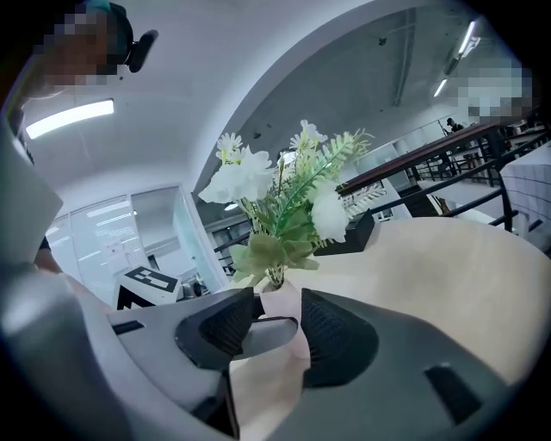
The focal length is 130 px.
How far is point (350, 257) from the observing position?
357 mm

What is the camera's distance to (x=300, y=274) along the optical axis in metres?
0.408

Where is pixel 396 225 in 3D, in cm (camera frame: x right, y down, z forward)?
(44.5, 1.3, 37.8)

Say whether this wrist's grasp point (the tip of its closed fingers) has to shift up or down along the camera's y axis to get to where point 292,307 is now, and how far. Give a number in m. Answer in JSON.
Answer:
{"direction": "down", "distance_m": 0.043}

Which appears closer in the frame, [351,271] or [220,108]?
[351,271]

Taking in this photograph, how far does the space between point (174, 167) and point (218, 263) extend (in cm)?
193.4

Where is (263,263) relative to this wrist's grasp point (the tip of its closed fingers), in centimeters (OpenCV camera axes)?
(-0.6, -1.0, 2.0)

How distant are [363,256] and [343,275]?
0.314 feet

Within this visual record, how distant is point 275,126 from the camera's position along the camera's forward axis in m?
2.688

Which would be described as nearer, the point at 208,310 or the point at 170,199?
the point at 208,310

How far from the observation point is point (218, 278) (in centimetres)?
199.9

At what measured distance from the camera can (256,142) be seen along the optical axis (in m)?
2.978

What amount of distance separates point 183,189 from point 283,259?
8.366ft

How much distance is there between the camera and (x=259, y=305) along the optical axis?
15.2cm

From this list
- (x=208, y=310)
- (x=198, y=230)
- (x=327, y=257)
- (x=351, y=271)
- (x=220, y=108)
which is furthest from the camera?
(x=198, y=230)

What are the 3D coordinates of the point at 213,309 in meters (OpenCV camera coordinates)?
(-0.037, 0.052, 0.063)

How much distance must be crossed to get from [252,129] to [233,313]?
330.0 cm

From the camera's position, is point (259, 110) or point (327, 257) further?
point (259, 110)

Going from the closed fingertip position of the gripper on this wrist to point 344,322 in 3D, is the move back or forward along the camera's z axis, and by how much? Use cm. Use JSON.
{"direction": "back", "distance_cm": 5.4}

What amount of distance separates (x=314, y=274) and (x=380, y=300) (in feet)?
0.701

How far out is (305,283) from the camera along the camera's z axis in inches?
13.50

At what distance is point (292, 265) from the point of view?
13.3cm

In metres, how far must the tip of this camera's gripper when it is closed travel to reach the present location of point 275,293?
0.038

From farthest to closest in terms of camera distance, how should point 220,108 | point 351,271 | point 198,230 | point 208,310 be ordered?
point 198,230 > point 220,108 > point 351,271 > point 208,310

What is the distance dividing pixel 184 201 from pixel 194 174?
48.9 centimetres

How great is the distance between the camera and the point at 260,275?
0.414 ft

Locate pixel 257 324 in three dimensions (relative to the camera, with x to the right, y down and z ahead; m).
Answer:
(-0.019, 0.108, 0.115)
